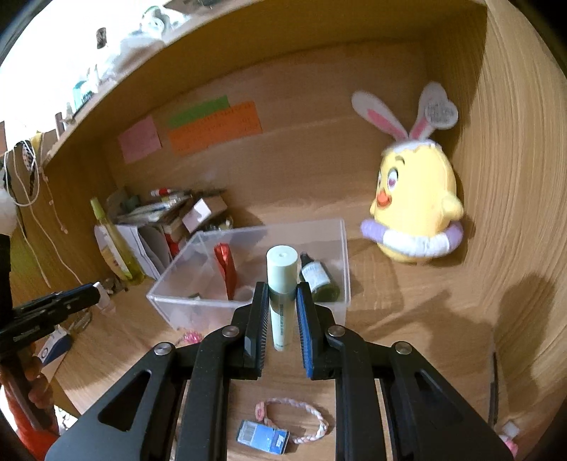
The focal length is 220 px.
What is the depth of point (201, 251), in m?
0.387
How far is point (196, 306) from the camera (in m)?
0.240
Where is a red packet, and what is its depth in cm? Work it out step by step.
Position in the image: (223, 253)
Edge pixels: (220, 243), (234, 293)
Size in the image = √((234 − 220)² + (293 − 243)²) = 52 px
Physical size ≈ 8.6 cm
Distance = focal length × physical size ÷ size in the image = 220 × 8.6 ÷ 52 = 36.4 cm
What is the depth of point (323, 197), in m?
0.418
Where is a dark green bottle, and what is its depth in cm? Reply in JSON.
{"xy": [314, 272], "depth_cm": 28.0}
